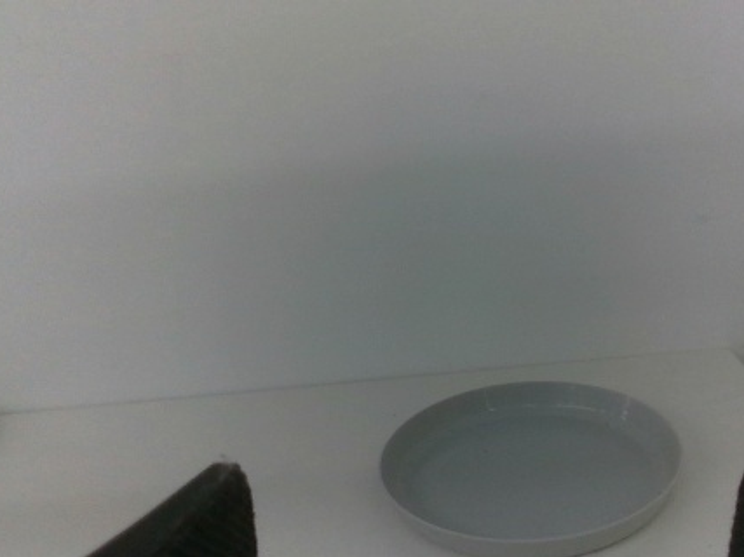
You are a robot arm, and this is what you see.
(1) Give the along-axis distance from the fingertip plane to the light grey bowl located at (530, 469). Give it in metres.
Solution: 0.343 metres
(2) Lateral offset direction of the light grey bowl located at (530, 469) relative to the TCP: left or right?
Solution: Right
